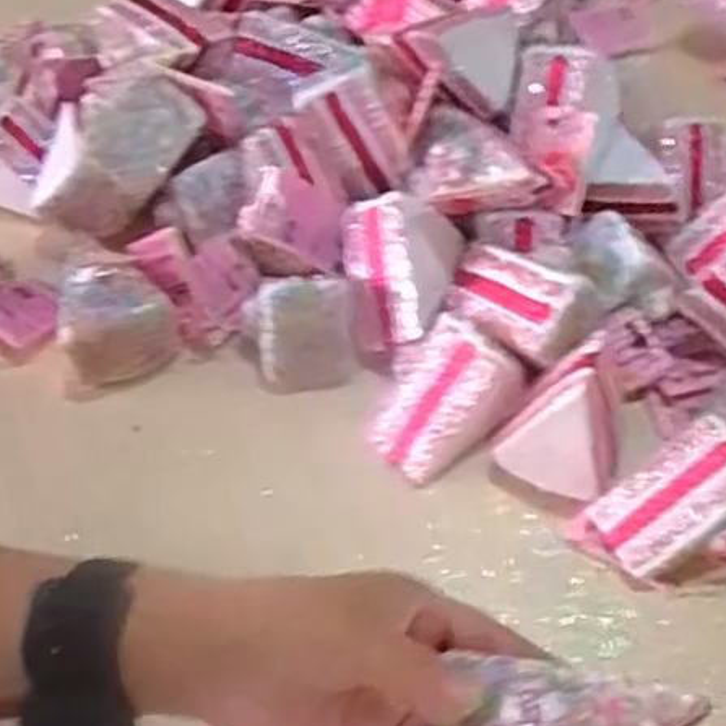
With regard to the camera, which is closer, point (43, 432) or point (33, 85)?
point (43, 432)

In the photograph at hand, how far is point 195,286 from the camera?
647 mm

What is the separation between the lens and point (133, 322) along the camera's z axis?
1.947ft

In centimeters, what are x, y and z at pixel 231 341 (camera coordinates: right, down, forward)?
(-8.7, -1.4, 64.1)

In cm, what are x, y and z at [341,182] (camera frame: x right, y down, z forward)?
(-1.4, -12.0, 65.6)

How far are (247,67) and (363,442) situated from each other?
289mm

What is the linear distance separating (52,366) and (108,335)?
0.065 m

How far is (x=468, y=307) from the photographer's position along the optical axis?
1.936ft

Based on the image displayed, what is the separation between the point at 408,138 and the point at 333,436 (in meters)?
0.199

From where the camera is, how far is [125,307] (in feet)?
1.941

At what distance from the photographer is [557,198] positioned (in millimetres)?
606

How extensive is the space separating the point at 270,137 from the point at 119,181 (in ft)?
0.332

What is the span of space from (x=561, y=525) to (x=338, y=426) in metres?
0.147

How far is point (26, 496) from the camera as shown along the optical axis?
23.58 inches

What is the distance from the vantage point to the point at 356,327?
617 millimetres

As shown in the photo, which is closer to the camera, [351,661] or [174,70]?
[351,661]

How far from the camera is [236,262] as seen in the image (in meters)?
0.650

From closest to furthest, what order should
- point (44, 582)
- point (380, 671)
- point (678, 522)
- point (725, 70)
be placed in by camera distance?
point (380, 671)
point (44, 582)
point (678, 522)
point (725, 70)

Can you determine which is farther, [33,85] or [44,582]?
[33,85]

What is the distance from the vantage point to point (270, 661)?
344mm

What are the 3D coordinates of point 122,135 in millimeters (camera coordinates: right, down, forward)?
(-150, -142, 614)

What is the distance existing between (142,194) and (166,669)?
37.7 centimetres

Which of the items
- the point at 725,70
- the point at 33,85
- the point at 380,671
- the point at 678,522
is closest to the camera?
the point at 380,671
